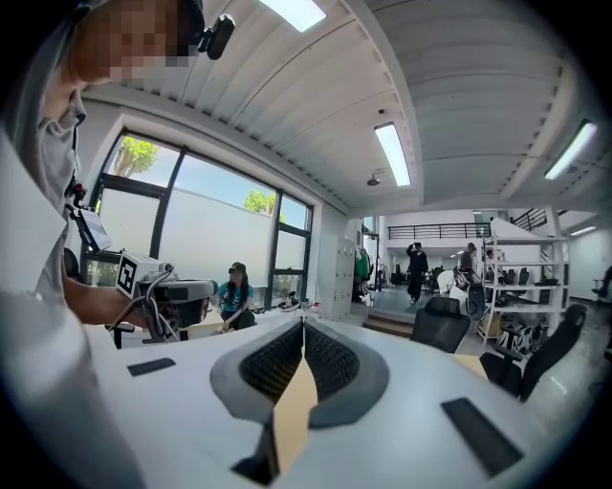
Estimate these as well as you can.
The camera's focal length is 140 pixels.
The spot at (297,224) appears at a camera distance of 3.04 m.
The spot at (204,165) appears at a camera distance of 1.63 m.
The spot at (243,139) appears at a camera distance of 1.63 m.
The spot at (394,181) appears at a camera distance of 2.33 m.
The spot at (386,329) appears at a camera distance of 2.42 m.
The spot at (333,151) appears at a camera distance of 1.88 m.
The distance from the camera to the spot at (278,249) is 2.66 m.
